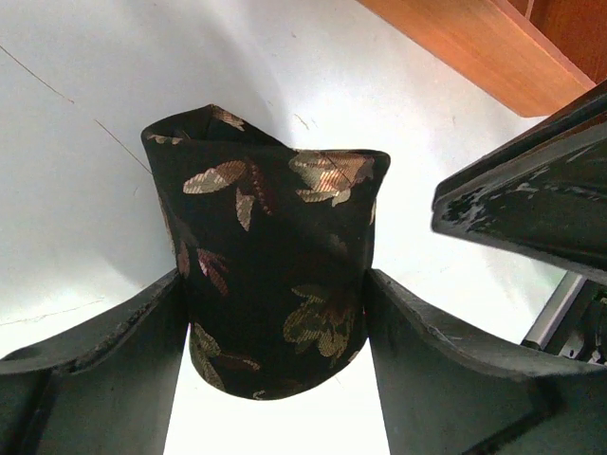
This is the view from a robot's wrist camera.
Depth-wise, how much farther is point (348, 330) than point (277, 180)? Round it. 0.03 meters.
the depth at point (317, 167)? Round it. 0.11 meters.
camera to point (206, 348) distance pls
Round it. 0.13 meters.
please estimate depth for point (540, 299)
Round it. 0.31 meters.
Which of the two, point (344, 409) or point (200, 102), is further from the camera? Point (344, 409).
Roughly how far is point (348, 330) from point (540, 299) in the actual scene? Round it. 0.24 meters.
